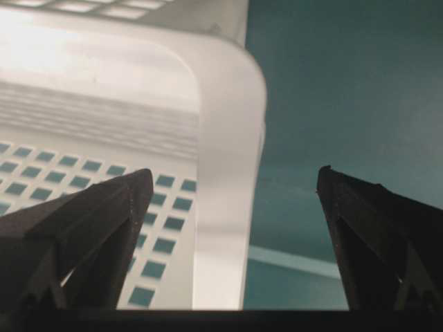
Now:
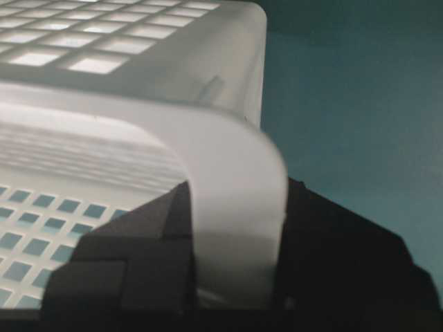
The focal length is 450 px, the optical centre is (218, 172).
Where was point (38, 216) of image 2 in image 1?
[40, 170]
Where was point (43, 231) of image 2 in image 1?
[46, 181]
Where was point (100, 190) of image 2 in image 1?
[96, 148]
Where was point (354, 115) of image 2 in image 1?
[327, 77]
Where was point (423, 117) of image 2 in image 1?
[388, 80]
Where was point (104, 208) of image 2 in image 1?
[100, 164]
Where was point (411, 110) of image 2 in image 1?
[378, 73]
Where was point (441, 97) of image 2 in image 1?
[404, 61]
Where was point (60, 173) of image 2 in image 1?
[60, 132]
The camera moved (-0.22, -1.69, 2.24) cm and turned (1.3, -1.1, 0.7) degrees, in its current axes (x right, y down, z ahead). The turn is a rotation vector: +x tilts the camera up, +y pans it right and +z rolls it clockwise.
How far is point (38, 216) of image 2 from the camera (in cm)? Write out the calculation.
In image 1: (40, 170)
Lens distortion: small
Without the rotation = (40, 170) rotated by (-1.3, 1.1, -0.7) degrees = (50, 182)
Shift in y = 182 - 216 = -34 px
Pixels from centre = 182 - 172 = 10 px
Depth = (focal length * move down - pixels from centre * move ahead) / shift = (450 * (-1.69) - 10 * 2.24) / (-34) = (-760.5 - 22.4) / (-34) = -782.9 / (-34) = 23.0 cm
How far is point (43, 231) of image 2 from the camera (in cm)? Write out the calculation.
In image 1: (46, 181)
Lens distortion: small
Without the rotation = (46, 181) rotated by (-1.3, 1.1, -0.7) degrees = (56, 193)
Shift in y = 193 - 231 = -38 px
Pixels from centre = 193 - 172 = 21 px
Depth = (focal length * move down - pixels from centre * move ahead) / shift = (450 * (-1.69) - 21 * 2.24) / (-38) = (-760.5 - 47.04) / (-38) = -807.54 / (-38) = 21.3 cm
